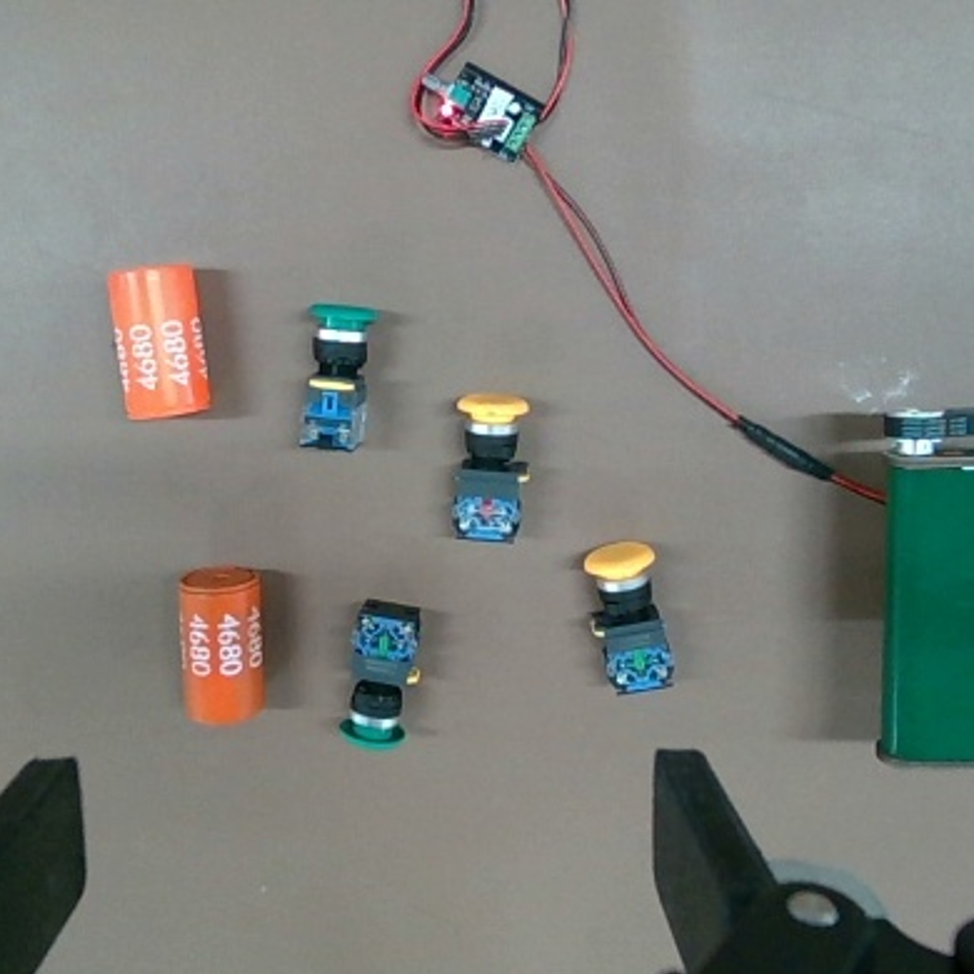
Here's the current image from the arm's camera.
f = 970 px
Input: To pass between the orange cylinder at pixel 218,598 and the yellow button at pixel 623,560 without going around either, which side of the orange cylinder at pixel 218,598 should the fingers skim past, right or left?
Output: right
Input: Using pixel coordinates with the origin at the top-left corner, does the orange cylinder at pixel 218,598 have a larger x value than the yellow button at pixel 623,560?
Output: no
